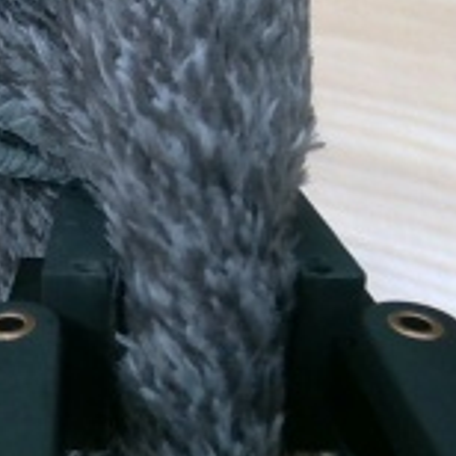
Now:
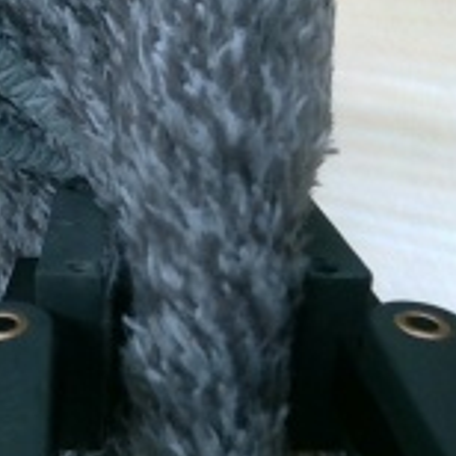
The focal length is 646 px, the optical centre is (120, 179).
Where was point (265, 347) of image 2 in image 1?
moved
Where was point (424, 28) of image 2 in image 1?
out of view
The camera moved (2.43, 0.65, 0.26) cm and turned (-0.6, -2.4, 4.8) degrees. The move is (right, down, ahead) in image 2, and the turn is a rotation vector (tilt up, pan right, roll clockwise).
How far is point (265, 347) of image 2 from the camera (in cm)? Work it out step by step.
Same point in image 1: it moved, so can't triangulate
Depth by eye ≈ 7.1 cm
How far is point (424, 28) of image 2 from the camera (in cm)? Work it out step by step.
Same point in image 1: out of view, so can't triangulate
Depth by eye ≈ 25.6 cm
